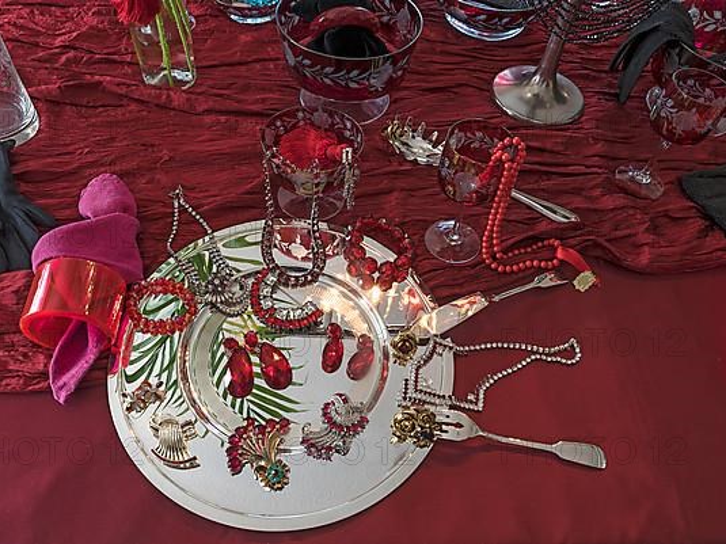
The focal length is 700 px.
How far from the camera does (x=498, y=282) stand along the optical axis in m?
0.70

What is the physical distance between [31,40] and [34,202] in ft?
0.92

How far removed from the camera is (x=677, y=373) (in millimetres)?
658

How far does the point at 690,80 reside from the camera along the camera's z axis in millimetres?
780

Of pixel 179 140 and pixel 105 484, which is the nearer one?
pixel 105 484

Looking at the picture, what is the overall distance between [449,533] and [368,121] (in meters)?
0.48

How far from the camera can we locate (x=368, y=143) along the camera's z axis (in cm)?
81

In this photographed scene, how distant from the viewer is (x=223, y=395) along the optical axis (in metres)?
0.60

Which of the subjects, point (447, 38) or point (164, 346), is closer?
point (164, 346)

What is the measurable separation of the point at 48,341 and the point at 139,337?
75 mm

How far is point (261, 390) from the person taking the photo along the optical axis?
0.61 meters

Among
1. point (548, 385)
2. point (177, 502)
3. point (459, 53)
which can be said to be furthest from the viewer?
point (459, 53)

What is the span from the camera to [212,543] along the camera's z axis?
528mm

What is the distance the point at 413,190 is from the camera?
77 centimetres

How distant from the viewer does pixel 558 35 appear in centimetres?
82

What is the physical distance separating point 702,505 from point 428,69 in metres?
0.58

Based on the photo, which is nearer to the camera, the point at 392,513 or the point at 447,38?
the point at 392,513

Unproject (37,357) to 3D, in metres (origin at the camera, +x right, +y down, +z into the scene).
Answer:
(-0.28, 0.07, 0.60)

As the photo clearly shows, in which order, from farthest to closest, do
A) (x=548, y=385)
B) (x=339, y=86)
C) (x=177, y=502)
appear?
(x=339, y=86), (x=548, y=385), (x=177, y=502)

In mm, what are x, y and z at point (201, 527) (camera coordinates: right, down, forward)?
(-123, 194, 533)

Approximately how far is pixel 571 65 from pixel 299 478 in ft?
2.16

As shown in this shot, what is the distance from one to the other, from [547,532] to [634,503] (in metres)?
0.08

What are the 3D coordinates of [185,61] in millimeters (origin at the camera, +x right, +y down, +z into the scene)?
(-213, -252, 841)
